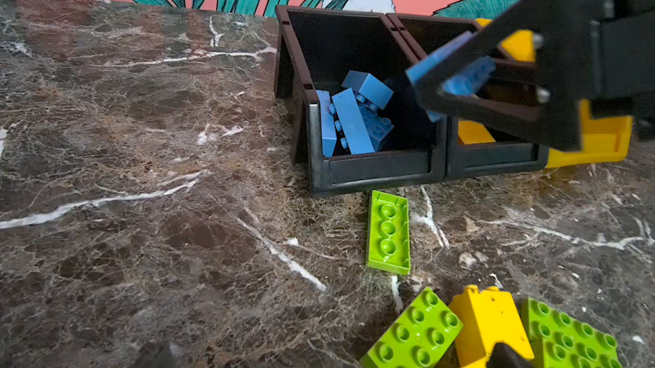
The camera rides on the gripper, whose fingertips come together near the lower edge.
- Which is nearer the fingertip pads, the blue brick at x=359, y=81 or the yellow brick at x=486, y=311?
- The yellow brick.
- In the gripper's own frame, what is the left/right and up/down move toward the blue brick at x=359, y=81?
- Right by 0.036 m / up by 0.026 m.
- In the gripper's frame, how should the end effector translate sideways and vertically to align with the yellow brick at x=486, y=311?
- Right by 0.104 m / down by 0.076 m.
